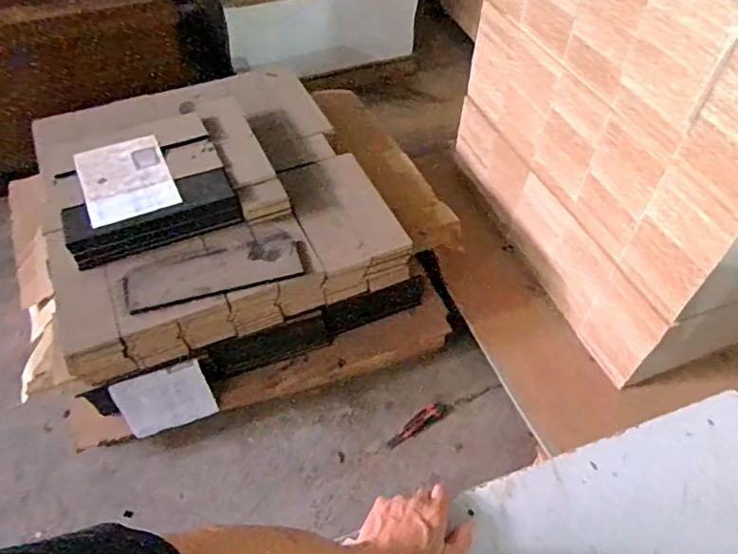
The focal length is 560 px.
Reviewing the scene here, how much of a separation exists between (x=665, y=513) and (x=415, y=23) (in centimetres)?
254.8

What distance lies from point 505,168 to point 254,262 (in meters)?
0.98

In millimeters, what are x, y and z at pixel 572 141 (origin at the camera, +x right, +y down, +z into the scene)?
(549, -365, 1520)

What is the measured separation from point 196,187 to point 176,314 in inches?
14.28

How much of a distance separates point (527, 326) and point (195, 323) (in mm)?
1082

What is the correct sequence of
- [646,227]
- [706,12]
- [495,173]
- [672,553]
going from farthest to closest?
[495,173] > [646,227] > [706,12] > [672,553]

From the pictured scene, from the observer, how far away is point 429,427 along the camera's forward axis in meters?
1.62

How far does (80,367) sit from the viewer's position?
52.81 inches

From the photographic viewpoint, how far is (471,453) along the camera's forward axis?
5.209 ft

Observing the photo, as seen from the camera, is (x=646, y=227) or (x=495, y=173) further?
(x=495, y=173)

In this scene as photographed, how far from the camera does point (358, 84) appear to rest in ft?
8.80

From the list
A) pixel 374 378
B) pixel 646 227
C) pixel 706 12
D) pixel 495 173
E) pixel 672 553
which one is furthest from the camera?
pixel 495 173

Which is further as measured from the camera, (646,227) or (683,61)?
(646,227)

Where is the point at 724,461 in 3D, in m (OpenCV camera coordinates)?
(0.437, 0.227, 0.692)

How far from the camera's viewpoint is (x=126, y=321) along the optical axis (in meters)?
1.35

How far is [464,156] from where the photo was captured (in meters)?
2.13

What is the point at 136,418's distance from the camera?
4.814 ft

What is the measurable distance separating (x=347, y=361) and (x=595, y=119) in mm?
942

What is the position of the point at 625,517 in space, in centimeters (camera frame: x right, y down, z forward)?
(29.7, 27.9, 65.2)

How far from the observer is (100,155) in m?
1.47

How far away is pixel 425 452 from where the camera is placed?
1.58 m

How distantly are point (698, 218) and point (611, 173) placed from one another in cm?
27.9

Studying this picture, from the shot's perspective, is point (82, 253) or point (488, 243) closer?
point (82, 253)
